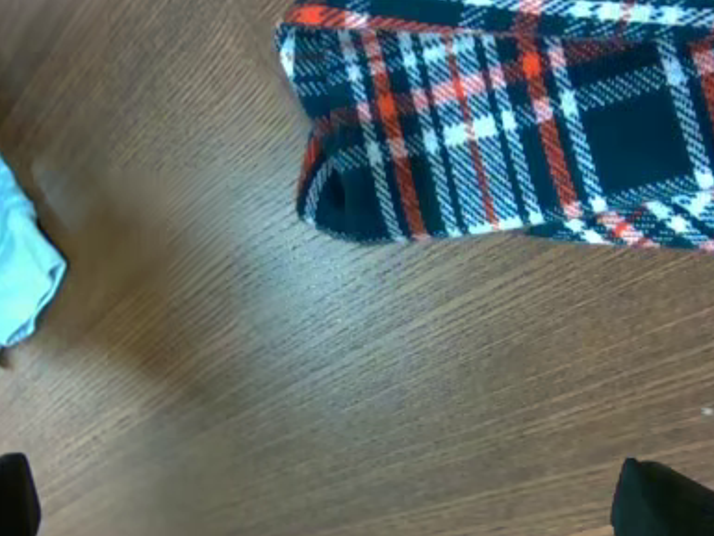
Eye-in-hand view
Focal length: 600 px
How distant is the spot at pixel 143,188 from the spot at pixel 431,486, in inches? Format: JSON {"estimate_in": 6.5}
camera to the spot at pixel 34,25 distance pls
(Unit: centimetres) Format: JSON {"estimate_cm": 24.2}
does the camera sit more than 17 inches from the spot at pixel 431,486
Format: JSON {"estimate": false}
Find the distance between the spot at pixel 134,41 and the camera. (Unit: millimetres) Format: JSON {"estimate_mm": 224}
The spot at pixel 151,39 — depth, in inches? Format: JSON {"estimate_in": 8.7}
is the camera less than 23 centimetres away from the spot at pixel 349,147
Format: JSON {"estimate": true}
